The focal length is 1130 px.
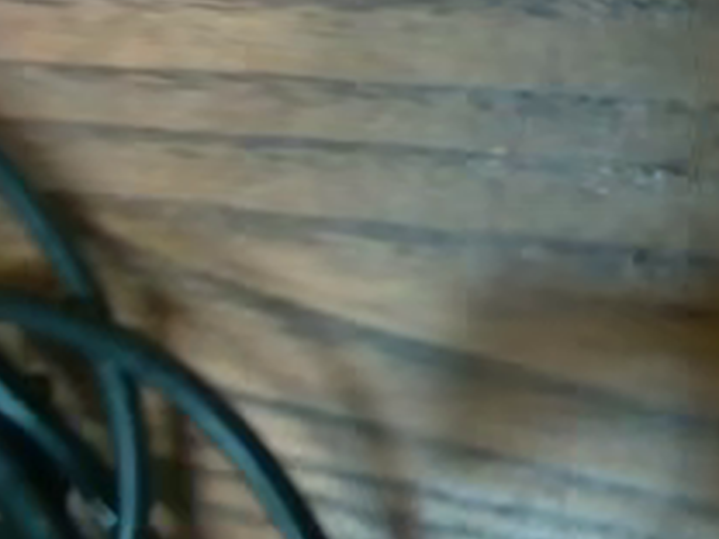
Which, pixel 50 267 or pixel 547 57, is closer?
pixel 547 57

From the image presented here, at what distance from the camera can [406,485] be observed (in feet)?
0.393

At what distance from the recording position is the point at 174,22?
11.7cm

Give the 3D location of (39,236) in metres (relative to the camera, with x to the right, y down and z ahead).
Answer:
(-0.034, -0.003, 0.126)

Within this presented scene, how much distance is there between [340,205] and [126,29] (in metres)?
0.029

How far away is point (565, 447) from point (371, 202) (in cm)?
3.2

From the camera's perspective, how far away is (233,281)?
0.399 ft

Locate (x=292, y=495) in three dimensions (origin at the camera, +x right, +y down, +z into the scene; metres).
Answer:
(-0.007, 0.025, 0.123)

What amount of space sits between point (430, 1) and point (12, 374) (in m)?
0.062

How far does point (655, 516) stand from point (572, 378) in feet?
0.055

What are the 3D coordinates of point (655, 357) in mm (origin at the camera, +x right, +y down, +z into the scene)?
(29, 9, 107)

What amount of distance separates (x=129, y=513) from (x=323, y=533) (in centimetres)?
2.2

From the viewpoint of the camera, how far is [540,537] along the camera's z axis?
0.116 metres

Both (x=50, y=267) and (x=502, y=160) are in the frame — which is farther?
(x=50, y=267)

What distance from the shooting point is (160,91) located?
0.119 meters

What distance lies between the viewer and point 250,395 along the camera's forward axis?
12.4cm

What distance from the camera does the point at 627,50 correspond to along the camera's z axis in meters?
0.102

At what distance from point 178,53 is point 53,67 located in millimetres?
15

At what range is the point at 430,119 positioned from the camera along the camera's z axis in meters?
0.110

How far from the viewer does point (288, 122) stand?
0.115m
